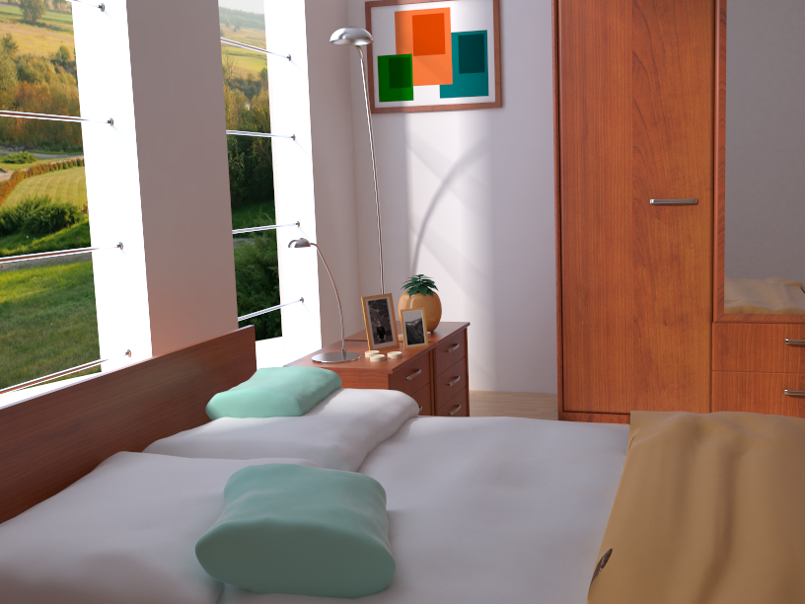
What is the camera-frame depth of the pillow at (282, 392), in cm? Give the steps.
Opposite edges: (216, 394), (337, 389)
Real span across the line of sight ≈ 34.6 cm
Apparent span = √((337 - 216)² + (394 - 389)²) = 121 px
Focal length ≈ 870 px
Depth = focal length · real span / apparent span = 870 · 34.6 / 121 = 248.8 cm
